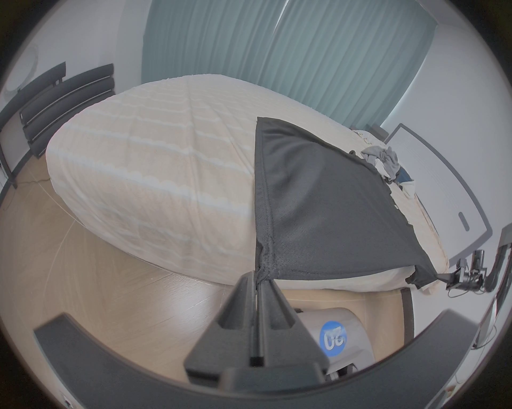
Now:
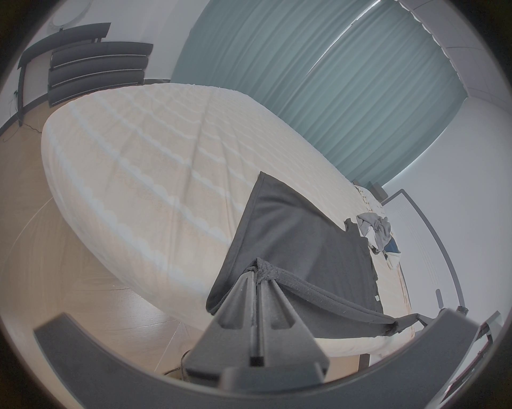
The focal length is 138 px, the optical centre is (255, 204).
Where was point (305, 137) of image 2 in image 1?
[290, 98]
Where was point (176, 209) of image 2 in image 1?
[191, 155]
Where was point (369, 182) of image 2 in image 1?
[366, 124]
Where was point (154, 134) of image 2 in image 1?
[152, 116]
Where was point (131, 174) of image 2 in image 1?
[144, 143]
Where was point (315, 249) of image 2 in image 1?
[326, 171]
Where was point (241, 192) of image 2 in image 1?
[243, 137]
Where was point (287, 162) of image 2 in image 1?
[277, 115]
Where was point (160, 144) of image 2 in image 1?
[161, 121]
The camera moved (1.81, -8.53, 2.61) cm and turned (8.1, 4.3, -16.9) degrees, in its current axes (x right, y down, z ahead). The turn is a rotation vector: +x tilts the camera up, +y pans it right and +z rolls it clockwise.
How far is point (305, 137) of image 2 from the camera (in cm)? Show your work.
In image 1: (290, 98)
Lens distortion: too large to triangulate
Depth by eye ~ 148.8 cm
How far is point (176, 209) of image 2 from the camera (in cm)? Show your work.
In image 1: (191, 155)
Lens distortion: too large to triangulate
Depth by eye ~ 17.9 cm
